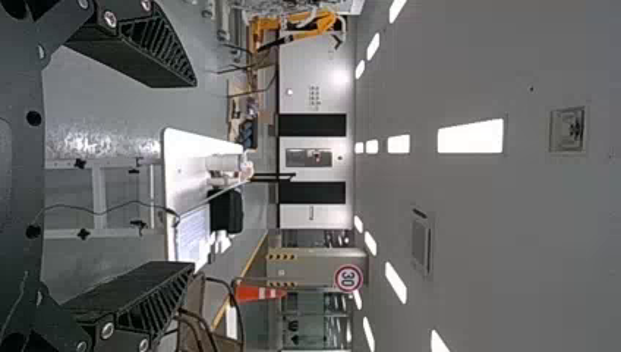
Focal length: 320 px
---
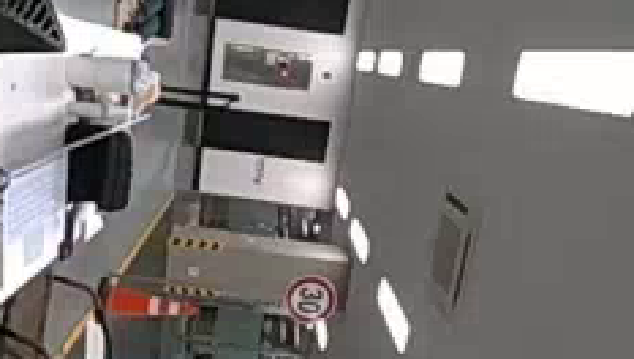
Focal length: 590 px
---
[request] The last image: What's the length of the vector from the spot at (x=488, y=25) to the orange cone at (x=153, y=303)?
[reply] That's roughly 3.39 metres.
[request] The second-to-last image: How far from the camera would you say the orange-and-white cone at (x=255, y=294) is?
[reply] It's 4.73 metres away.
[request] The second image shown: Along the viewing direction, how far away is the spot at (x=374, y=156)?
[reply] 7.33 metres.
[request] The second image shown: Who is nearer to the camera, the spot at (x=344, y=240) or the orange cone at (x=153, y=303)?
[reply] The orange cone at (x=153, y=303) is in front.
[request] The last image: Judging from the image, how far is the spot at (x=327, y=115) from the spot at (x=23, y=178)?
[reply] 8.55 metres or so.
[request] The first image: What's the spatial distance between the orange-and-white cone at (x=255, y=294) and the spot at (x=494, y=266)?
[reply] It comes to 3.34 metres.
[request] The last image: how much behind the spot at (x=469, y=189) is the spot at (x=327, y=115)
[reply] That's about 5.48 metres.
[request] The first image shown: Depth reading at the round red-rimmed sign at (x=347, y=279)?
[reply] 5.20 metres or so.
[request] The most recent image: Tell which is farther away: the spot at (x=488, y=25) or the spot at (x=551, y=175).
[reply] The farther one is the spot at (x=488, y=25).
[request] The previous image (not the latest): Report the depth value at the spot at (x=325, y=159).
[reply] The camera is 8.14 metres from the spot at (x=325, y=159).
